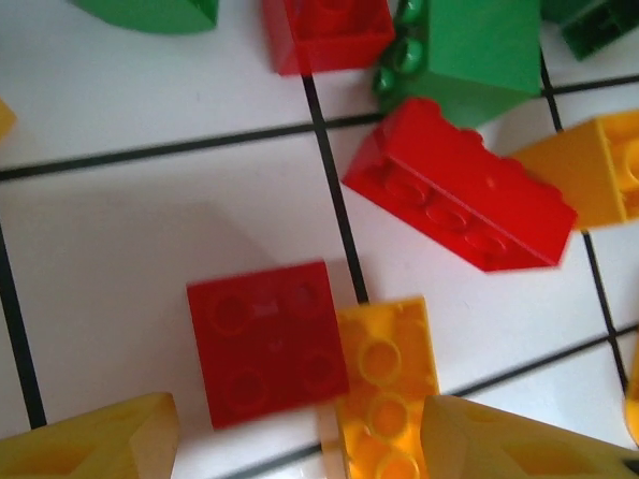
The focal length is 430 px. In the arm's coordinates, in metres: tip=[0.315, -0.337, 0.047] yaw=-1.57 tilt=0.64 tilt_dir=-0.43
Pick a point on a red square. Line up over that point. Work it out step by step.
Red square: at (270, 342)
Where the gripper would land: (299, 414)
Error right in the image ≈ -0.008 m
Error up in the image ≈ 0.016 m
Image right, in the arm's axes = (cos(yaw), sin(yaw)) = (cos(-1.57), sin(-1.57)) = (0.001, -1.000)
Image up, in the arm's axes = (-sin(yaw), cos(yaw)) = (1.000, 0.001)
Move = error right · image right + error up · image up = -0.008 · (0.001, -1.000) + 0.016 · (1.000, 0.001) = (0.016, 0.008) m
Target = tip + move = (0.315, -0.337) + (0.016, 0.008) = (0.331, -0.329) m
Distance to move = √(0.016² + 0.008²) = 0.018 m
Already lined up (within 0.02 m)? 0.018 < 0.02, so yes
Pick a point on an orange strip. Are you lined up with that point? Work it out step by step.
Orange strip: at (387, 403)
Where the gripper would land: (299, 414)
Error right in the image ≈ 0.030 m
Error up in the image ≈ -0.003 m
Image right, in the arm's axes = (cos(yaw), sin(yaw)) = (cos(-1.57), sin(-1.57)) = (0.001, -1.000)
Image up, in the arm's axes = (-sin(yaw), cos(yaw)) = (1.000, 0.001)
Move = error right · image right + error up · image up = 0.030 · (0.001, -1.000) + (-0.003) · (1.000, 0.001) = (-0.003, -0.030) m
Target = tip + move = (0.315, -0.337) + (-0.003, -0.030) = (0.312, -0.367) m
Distance to move = √((-0.003)² + (-0.030)²) = 0.030 m
Lined up (within 0.02 m)? 0.030 ≥ 0.02, so no
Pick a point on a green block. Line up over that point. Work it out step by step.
Green block: at (478, 54)
Where the gripper would land: (299, 414)
Error right in the image ≈ 0.054 m
Error up in the image ≈ 0.096 m
Image right, in the arm's axes = (cos(yaw), sin(yaw)) = (cos(-1.57), sin(-1.57)) = (0.001, -1.000)
Image up, in the arm's axes = (-sin(yaw), cos(yaw)) = (1.000, 0.001)
Move = error right · image right + error up · image up = 0.054 · (0.001, -1.000) + 0.096 · (1.000, 0.001) = (0.096, -0.054) m
Target = tip + move = (0.315, -0.337) + (0.096, -0.054) = (0.411, -0.391) m
Distance to move = √(0.096² + (-0.054)²) = 0.110 m
Already lined up (within 0.02 m)? 0.110 ≥ 0.02, so no
